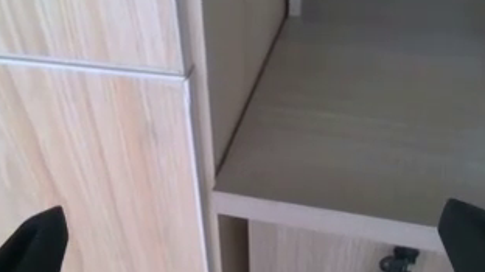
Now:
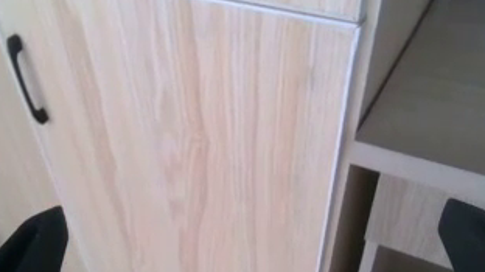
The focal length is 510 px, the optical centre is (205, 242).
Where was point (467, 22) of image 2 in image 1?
[318, 43]
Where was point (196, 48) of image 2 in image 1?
[26, 114]
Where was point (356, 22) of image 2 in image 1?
[183, 75]
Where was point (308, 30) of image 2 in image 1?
[136, 86]
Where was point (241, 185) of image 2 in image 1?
[113, 243]
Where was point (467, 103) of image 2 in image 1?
[323, 132]
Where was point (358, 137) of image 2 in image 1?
[216, 186]
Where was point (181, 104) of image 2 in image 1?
[28, 170]
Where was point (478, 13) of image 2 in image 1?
[327, 32]
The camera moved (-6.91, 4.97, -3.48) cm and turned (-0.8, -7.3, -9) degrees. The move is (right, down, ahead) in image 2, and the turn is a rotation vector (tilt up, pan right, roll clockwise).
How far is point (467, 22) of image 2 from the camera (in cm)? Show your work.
Same point in image 1: (318, 43)
Lens distortion: small
Without the rotation = (318, 43) rotated by (0.8, 7.3, 9) degrees = (421, 53)
Disparity in x = 421 - 467 = -46 px
Pixels from centre = 421 - 205 = 216 px
Depth = (focal length × move right - pixels from centre × move ahead) / disparity = (510 × (-6.91) - 216 × (-3.48)) / (-46) = (-3524.1 - (-751.68)) / (-46) = -2772.42 / (-46) = 60.3 cm
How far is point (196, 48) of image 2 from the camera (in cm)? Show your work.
Same point in image 1: (26, 114)
Lens distortion: small
Without the rotation = (26, 114) rotated by (0.8, 7.3, 9) degrees = (117, 90)
Disparity in x = 117 - 196 = -79 px
Pixels from centre = 117 - 205 = -88 px
Depth = (focal length × move right - pixels from centre × move ahead) / disparity = (510 × (-6.91) - (-88) × (-3.48)) / (-79) = (-3524.1 - 306.24) / (-79) = -3830.34 / (-79) = 48.5 cm
